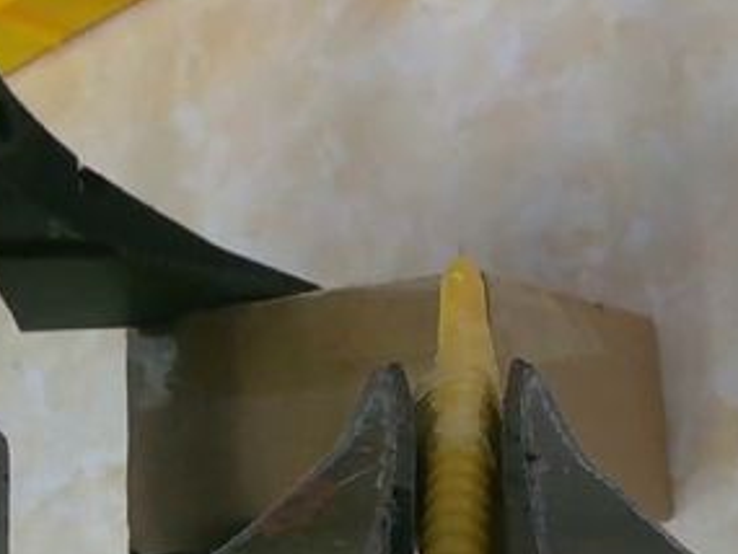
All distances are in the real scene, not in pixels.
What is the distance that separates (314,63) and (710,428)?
209 mm

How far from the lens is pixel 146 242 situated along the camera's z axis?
0.760ft

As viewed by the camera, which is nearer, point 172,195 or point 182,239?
point 182,239

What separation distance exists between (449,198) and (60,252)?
0.160 m

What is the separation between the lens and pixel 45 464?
454 mm

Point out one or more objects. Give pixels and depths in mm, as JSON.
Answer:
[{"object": "yellow knife", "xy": [454, 531], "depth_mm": 89}]

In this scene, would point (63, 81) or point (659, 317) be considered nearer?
point (659, 317)

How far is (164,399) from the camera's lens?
26.5cm

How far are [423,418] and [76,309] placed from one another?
5.94 inches

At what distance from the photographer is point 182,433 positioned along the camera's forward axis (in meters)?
0.260

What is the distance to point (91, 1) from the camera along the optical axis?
18.04 inches

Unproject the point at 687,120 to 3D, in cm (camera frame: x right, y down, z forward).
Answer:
(9.8, -4.9, 30.4)

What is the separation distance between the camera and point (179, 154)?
1.432 ft

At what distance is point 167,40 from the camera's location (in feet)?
1.489

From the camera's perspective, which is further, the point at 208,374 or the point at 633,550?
the point at 208,374

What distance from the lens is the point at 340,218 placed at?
380mm

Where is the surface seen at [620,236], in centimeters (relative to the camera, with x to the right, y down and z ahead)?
(7.9, -1.3, 31.1)

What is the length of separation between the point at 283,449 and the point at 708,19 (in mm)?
185
